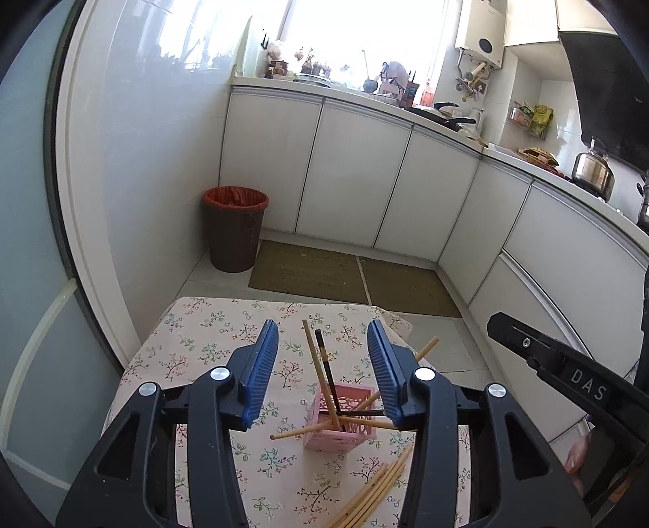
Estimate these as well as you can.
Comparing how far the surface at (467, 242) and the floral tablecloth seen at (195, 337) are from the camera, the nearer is the floral tablecloth seen at (195, 337).
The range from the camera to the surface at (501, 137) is one hundred eleven centimetres.
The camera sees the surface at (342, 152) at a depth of one hundred centimetres.
